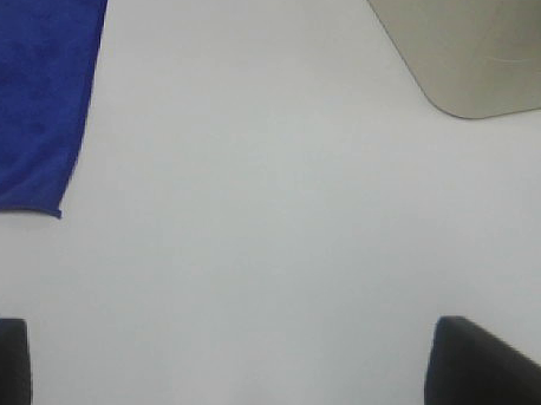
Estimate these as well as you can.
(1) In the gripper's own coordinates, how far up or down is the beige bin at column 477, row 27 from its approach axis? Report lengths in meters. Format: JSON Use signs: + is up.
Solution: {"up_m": 0.044}
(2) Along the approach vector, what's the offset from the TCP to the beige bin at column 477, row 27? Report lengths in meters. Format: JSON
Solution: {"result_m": 0.285}
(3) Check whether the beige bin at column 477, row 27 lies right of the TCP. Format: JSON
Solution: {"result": true}
